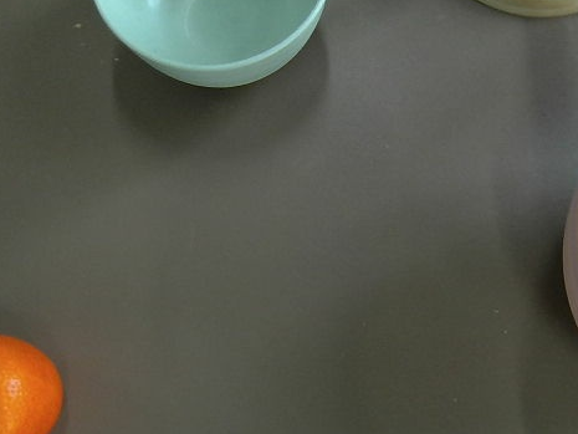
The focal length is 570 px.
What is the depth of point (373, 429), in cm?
32.7
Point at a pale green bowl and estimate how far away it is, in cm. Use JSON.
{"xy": [209, 37], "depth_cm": 36.8}
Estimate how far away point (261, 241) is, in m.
0.346
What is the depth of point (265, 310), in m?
0.339
